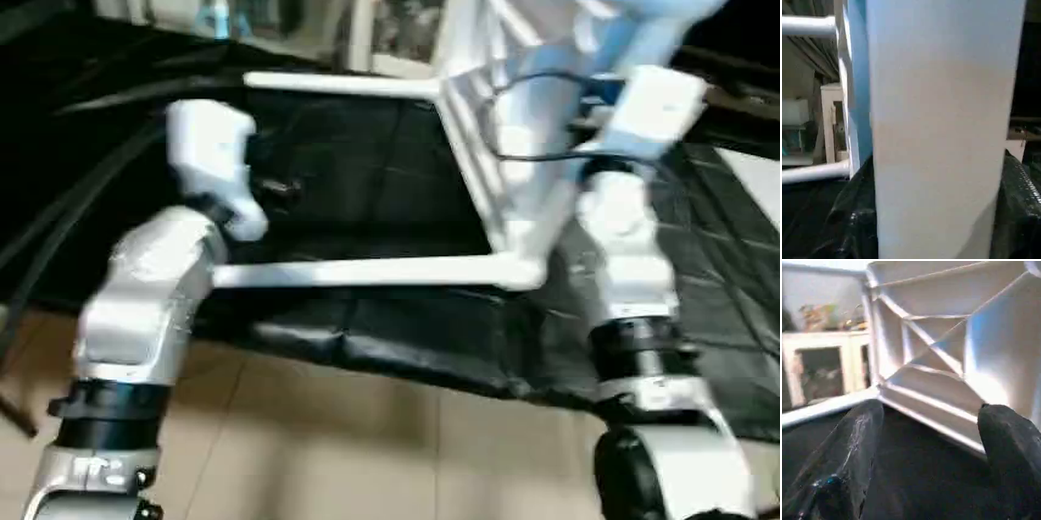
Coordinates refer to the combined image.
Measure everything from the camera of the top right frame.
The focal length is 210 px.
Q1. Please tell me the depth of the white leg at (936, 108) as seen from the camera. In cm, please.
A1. The white leg at (936, 108) sits about 6.0 cm away.

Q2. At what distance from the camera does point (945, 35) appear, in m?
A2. Roughly 0.055 m from the viewpoint.

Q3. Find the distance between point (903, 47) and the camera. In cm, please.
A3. Somewhere near 5.7 cm.

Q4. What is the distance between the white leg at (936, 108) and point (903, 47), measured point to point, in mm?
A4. The distance is about 18 mm.

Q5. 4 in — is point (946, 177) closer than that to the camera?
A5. Yes

